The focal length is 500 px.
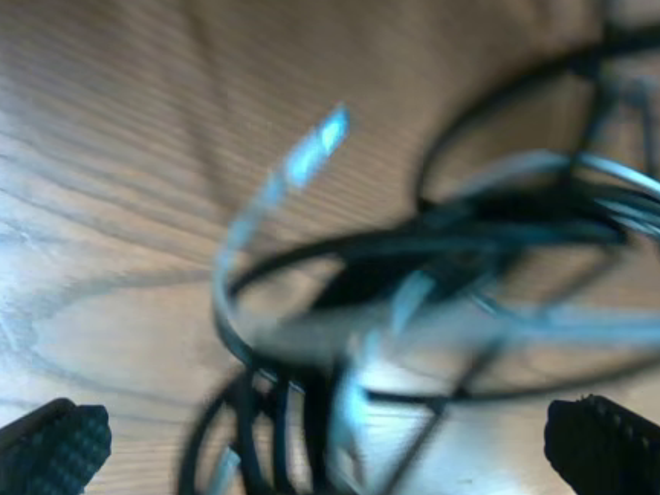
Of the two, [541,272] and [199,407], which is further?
[541,272]

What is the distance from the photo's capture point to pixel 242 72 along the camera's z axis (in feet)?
0.68

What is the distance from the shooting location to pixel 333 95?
23.6 cm

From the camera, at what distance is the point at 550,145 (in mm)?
357

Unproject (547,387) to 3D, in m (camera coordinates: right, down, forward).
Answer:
(0.239, 0.154, 0.542)

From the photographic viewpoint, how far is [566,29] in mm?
313

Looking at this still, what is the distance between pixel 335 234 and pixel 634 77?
11.32 inches

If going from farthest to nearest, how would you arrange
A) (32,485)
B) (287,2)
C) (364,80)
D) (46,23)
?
(364,80) → (287,2) → (46,23) → (32,485)

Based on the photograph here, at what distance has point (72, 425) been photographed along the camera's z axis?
87 millimetres

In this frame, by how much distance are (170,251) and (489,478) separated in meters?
0.49

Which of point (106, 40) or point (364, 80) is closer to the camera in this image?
point (106, 40)

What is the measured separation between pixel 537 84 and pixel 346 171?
0.15 metres

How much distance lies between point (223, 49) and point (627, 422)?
0.18 meters

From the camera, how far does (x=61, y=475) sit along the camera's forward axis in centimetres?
8.4

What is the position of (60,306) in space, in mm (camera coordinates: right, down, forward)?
(-111, 24, 202)

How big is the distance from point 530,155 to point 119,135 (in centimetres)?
27.3

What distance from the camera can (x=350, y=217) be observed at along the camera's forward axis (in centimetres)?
27.4

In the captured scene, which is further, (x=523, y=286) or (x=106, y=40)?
(x=523, y=286)

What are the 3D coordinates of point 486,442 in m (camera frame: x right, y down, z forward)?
(0.161, 0.201, 0.507)

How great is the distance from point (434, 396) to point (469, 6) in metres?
0.29

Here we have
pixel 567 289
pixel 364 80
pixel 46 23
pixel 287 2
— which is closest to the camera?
pixel 46 23

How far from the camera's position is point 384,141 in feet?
0.87

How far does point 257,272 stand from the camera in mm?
253
